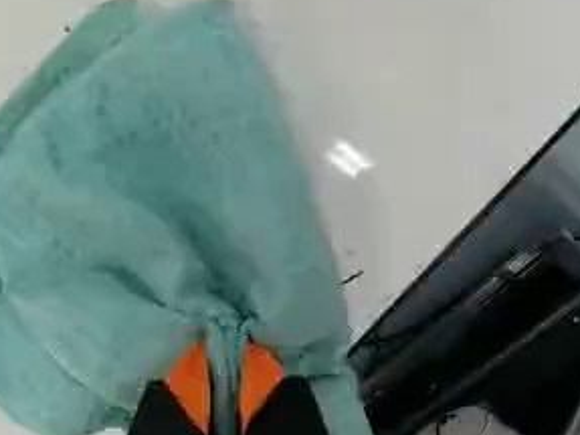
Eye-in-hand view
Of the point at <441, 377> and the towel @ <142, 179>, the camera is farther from the point at <441, 377>.
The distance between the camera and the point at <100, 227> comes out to 7.1 inches.
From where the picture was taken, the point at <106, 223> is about 7.1 inches away.
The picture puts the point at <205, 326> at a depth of 6.6 inches.
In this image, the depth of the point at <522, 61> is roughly 6.9 inches.
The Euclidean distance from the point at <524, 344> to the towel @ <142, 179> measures 24.2 inches.
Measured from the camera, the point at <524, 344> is 25.6 inches away.
